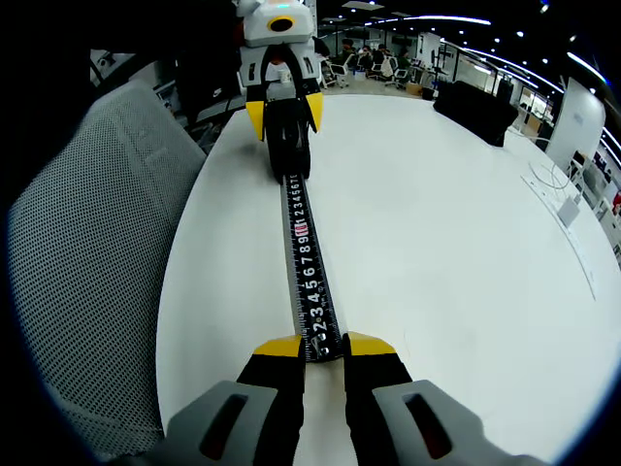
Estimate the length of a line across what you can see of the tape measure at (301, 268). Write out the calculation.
Physical size ≈ 2.5 cm
Opposite edges: (289, 272), (322, 264)
Size in the image = √((322 - 289)² + (272 - 264)²) = 34 px
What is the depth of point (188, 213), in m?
0.208
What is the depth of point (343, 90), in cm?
302.0
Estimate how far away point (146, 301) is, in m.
0.147
